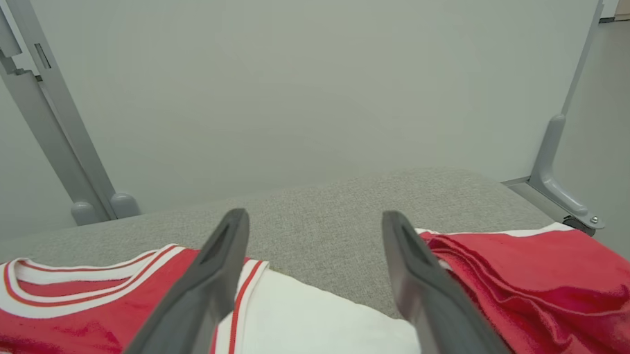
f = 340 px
### Which one is closer up, the point at column 199, row 195 or the crumpled red cloth at column 588, row 332?
Comparing how far the point at column 199, row 195 and the crumpled red cloth at column 588, row 332 are from the camera, the nearer is the crumpled red cloth at column 588, row 332.

### ok so the point at column 550, row 86 and the point at column 14, row 225, which one is further away from the camera in this shot
Between the point at column 550, row 86 and the point at column 14, row 225, the one lying at greater depth is the point at column 550, row 86.

### How far is the point at column 184, row 217 beyond the point at column 151, row 289 as seen from the camera?
The extra depth of the point at column 184, row 217 over the point at column 151, row 289 is 10.2 centimeters.

### How far away from the viewer does the point at column 127, row 50 sit?
Measured from the camera, the point at column 127, row 50 is 49.1 centimeters away.

